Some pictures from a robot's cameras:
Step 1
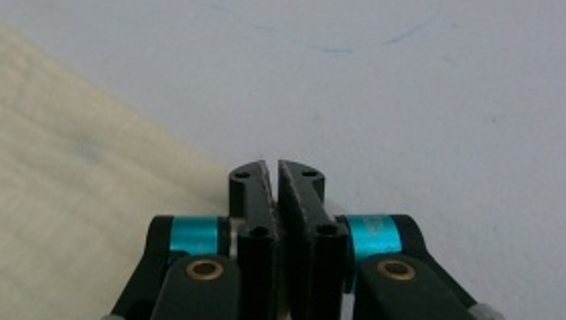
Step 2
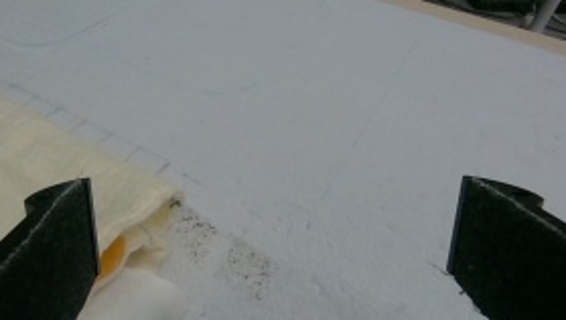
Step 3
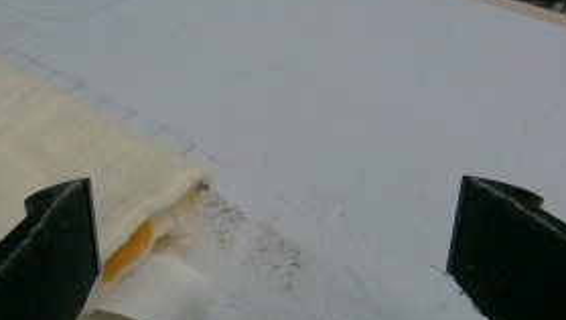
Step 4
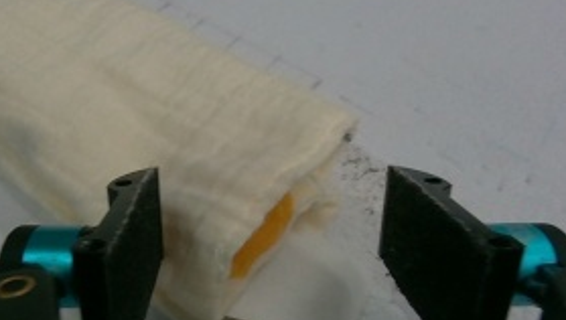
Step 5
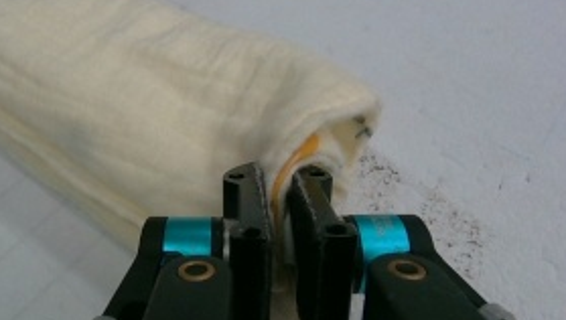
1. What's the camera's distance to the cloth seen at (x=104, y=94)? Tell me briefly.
About 0.133 meters from the camera.
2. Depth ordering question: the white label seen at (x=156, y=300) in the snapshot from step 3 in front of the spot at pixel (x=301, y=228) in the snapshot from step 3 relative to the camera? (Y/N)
Y
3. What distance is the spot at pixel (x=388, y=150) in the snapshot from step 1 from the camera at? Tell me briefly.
About 0.129 meters from the camera.
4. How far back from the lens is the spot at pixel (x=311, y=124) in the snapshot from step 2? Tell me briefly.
About 0.259 meters from the camera.
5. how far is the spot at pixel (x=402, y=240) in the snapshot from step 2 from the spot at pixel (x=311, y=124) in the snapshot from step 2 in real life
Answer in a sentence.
They're about 0.086 meters apart.
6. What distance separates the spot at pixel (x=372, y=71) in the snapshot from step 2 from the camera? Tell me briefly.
Roughly 0.309 meters from the viewpoint.
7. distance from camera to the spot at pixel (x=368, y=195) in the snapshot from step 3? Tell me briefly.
About 0.206 meters from the camera.
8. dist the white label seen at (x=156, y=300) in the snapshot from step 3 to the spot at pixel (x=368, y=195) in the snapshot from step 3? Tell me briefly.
About 0.107 meters apart.
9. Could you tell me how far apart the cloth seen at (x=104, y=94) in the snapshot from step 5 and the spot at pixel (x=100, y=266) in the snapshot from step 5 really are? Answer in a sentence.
My estimate is 0.054 meters.
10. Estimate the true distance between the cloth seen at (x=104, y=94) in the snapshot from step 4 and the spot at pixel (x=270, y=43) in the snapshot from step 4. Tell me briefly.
Approximately 0.082 meters.
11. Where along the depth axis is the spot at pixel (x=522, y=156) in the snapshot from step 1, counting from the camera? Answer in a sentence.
The spot at pixel (x=522, y=156) in the snapshot from step 1 sits about 0.129 meters away.
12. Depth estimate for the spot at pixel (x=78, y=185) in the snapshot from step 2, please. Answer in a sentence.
I'd say 0.092 meters.
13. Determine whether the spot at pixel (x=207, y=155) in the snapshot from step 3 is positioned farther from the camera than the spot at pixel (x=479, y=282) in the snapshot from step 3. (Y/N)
Y
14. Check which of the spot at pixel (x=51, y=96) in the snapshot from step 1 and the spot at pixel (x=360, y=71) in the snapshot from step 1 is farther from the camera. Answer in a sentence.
I think the spot at pixel (x=360, y=71) in the snapshot from step 1.
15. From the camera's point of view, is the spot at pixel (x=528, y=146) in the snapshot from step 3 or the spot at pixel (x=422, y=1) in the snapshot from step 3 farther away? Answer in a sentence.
The farther one is the spot at pixel (x=422, y=1) in the snapshot from step 3.
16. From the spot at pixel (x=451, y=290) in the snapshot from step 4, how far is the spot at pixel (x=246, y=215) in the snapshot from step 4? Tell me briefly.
~0.045 meters
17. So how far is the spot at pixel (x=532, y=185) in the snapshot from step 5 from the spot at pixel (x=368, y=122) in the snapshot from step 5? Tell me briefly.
Around 0.057 meters, point to point.
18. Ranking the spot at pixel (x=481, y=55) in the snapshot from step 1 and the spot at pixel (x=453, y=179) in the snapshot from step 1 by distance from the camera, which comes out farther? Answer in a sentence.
The spot at pixel (x=481, y=55) in the snapshot from step 1 sits farther back.
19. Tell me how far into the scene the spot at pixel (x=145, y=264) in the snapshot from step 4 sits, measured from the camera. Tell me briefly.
Around 0.076 meters.
